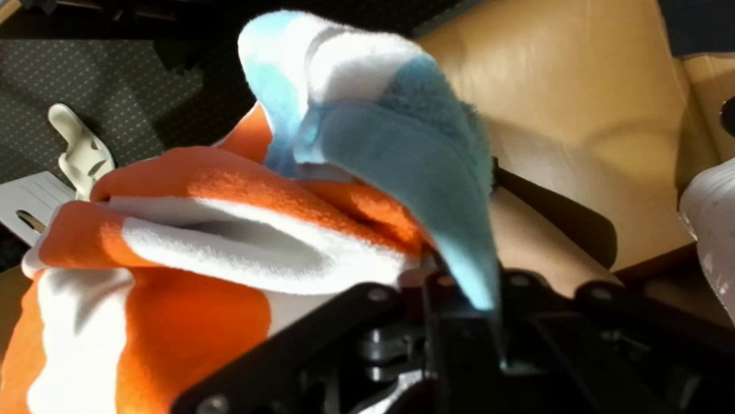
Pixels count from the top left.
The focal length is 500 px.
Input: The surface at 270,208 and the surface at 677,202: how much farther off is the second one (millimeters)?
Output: 565
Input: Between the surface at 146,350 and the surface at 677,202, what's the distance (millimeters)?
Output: 773
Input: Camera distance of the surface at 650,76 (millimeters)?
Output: 695
